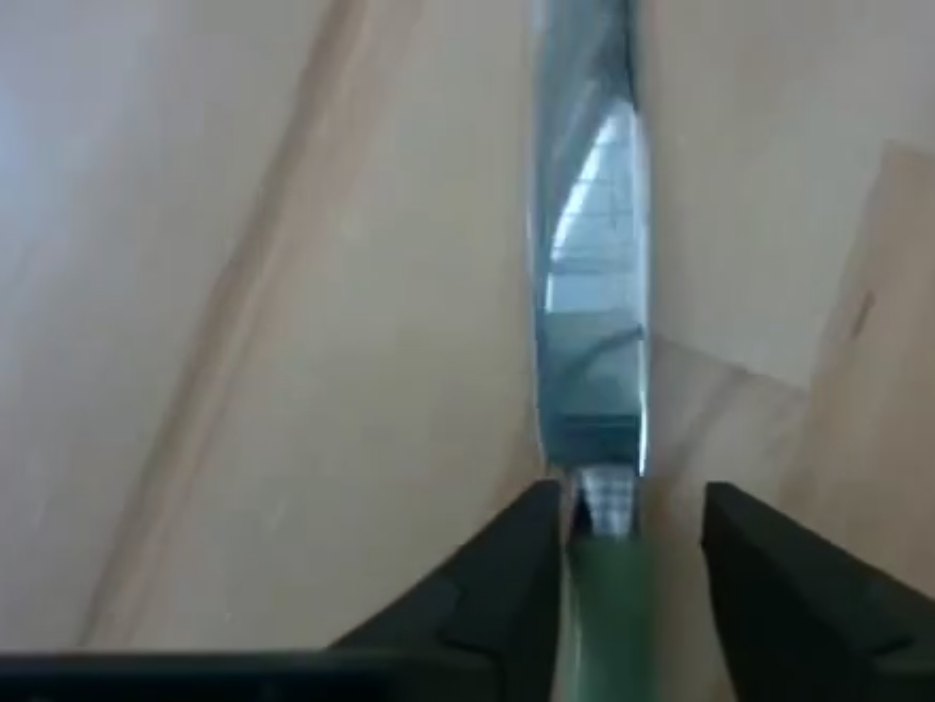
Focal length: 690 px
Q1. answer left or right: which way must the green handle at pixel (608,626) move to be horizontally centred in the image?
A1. left

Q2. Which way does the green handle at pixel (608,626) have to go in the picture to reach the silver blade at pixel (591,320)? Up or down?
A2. up

